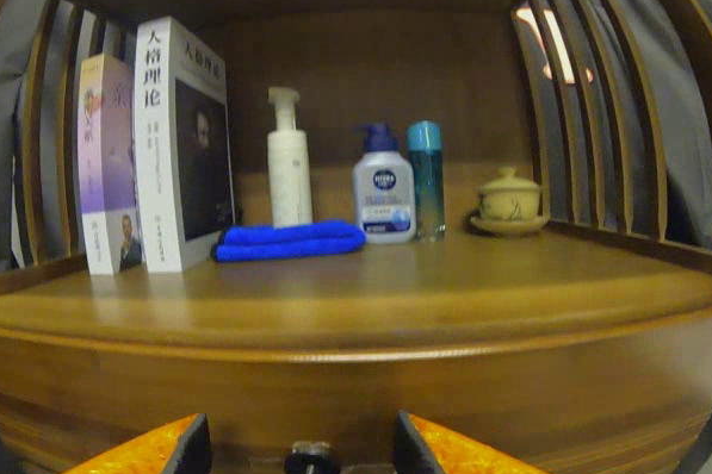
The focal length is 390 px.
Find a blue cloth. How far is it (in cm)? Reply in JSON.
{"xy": [329, 237], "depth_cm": 35.2}
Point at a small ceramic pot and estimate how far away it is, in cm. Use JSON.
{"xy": [509, 195], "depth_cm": 36.0}
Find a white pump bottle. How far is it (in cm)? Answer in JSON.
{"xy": [286, 139], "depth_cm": 38.6}
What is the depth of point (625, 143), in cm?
24.0
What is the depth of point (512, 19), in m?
0.383
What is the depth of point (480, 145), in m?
0.451
